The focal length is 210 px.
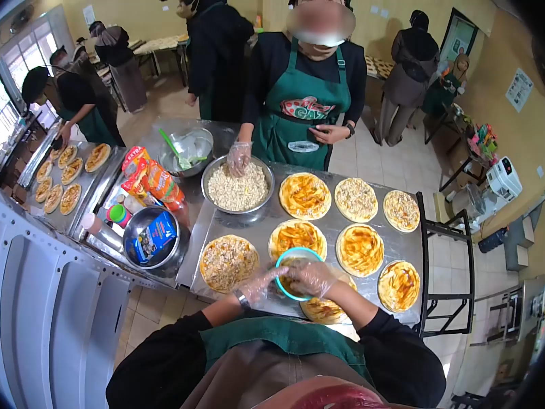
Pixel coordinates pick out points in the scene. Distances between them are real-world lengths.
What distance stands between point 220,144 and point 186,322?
863 mm

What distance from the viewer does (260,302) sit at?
1.541 feet

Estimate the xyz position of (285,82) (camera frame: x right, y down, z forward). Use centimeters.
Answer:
(5.0, -40.5, 61.4)

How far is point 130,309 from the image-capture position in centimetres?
119.5

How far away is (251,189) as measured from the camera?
2.576 ft

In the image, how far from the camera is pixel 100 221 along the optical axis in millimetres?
556

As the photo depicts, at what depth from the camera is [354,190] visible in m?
0.819

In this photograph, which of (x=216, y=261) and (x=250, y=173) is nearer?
(x=216, y=261)

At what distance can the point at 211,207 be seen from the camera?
0.772 metres

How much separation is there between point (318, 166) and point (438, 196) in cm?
182.5

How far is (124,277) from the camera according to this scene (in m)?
0.549

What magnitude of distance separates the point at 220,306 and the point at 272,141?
662 mm

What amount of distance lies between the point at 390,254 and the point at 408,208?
0.768ft

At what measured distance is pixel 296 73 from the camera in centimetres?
59.8

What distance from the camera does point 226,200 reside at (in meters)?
0.753

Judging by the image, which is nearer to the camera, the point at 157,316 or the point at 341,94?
the point at 341,94

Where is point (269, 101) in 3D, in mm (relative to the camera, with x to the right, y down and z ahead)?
(-7, -388, 721)

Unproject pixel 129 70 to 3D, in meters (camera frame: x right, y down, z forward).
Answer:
(-1.921, -1.852, 1.907)

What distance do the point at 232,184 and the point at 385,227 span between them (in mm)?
646

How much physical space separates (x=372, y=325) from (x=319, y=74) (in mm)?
750
